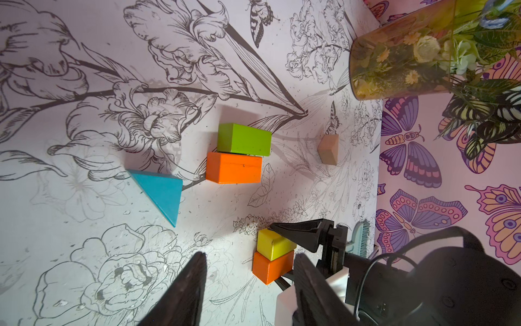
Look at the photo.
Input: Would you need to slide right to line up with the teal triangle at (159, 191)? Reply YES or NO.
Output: NO
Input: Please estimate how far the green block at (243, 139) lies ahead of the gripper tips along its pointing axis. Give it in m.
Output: 0.131m
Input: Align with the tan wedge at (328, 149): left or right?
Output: right
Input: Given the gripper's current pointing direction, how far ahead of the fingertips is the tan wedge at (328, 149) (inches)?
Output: 10.2in
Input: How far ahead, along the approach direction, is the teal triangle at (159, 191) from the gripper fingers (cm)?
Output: 6.1cm
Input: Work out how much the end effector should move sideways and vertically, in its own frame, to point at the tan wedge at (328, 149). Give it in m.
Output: 0.147m to the right; 0.052m down
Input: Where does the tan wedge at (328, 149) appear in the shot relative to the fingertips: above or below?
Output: above
